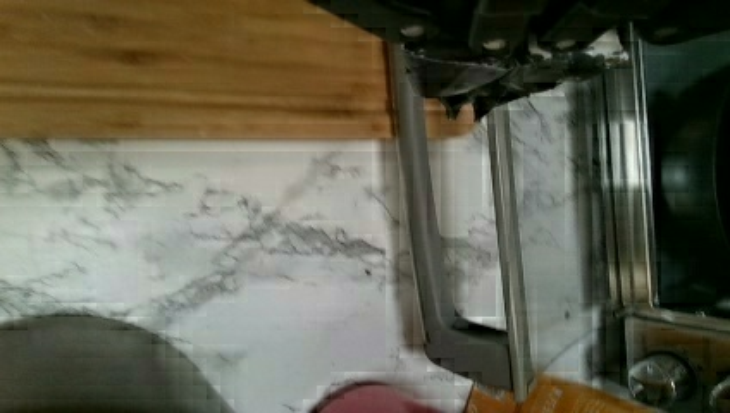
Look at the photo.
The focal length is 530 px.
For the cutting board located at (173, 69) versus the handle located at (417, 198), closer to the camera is the cutting board.
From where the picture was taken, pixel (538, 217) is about 40.5 centimetres away.
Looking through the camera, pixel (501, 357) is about 28.6 centimetres away.
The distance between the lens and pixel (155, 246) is 26.7 centimetres.
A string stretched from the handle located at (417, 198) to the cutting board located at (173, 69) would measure 14.5 centimetres.
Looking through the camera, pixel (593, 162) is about 42.0 centimetres away.
